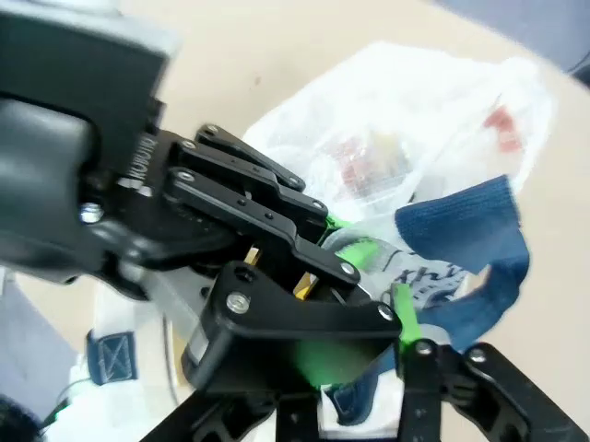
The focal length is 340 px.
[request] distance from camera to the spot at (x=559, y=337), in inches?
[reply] 10.4in
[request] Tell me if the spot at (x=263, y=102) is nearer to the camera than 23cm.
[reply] no
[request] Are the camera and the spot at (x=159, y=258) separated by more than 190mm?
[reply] no
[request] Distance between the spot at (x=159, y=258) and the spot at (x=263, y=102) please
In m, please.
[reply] 0.267m
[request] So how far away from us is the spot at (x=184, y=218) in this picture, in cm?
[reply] 9.8cm
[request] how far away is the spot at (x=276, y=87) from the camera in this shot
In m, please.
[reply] 0.315m
